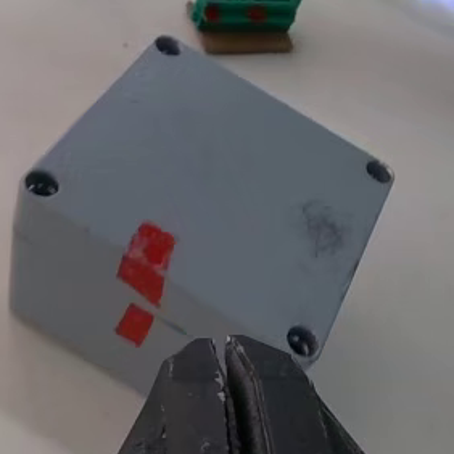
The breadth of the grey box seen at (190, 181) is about 7.6 cm.
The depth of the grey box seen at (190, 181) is 15.5 cm.
